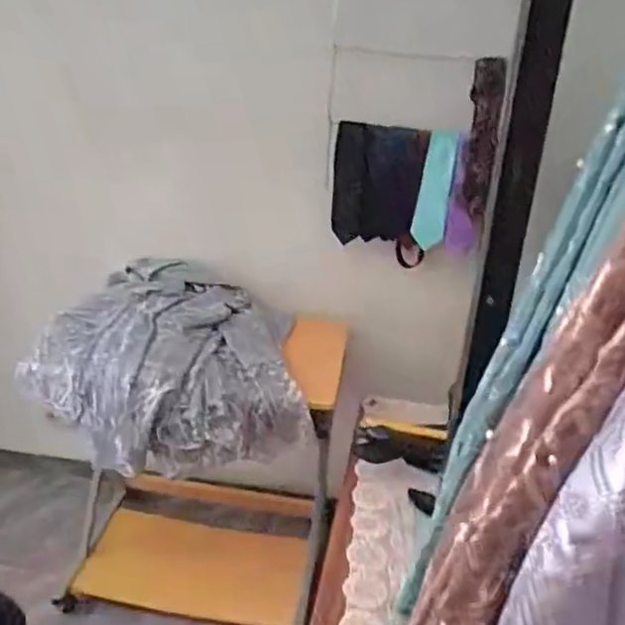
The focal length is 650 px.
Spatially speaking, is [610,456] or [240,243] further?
[240,243]

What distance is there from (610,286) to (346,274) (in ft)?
4.493

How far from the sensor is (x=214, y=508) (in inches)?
77.24

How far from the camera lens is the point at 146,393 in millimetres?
1365

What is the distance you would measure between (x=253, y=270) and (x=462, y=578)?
1368 millimetres

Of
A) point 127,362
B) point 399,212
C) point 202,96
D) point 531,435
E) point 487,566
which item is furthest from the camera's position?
point 399,212

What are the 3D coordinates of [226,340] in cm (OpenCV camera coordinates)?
(-19.7, 6.5, 149.4)

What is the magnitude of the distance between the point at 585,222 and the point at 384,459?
0.981 meters

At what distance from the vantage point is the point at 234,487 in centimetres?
200.0

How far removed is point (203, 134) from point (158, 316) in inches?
17.03

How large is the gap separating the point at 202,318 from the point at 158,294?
145 millimetres

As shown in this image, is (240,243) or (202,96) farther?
(240,243)

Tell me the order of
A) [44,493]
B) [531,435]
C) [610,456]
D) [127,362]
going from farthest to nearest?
1. [44,493]
2. [127,362]
3. [531,435]
4. [610,456]

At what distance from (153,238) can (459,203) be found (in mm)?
791

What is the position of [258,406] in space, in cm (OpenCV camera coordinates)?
(-11.3, 19.7, 136.5)

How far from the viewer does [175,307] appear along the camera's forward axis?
1585 mm

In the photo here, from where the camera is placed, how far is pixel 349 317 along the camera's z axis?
1.750 metres

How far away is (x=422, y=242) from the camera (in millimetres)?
1561

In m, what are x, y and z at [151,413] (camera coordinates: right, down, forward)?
(-0.337, 0.210, 1.361)

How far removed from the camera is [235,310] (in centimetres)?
162.4

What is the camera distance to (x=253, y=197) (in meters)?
1.546

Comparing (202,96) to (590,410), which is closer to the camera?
(590,410)

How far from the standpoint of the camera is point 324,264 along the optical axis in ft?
5.466
